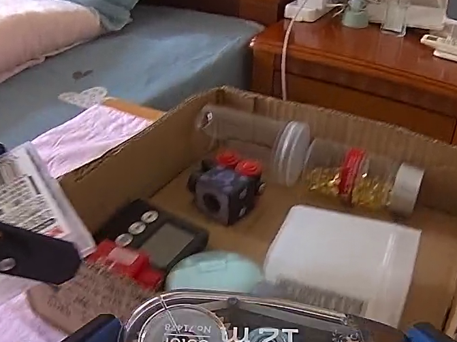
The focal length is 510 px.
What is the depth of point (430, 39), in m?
0.97
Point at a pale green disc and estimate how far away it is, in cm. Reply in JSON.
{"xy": [215, 276], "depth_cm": 29.7}
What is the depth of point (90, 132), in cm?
50.6
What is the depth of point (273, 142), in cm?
41.0
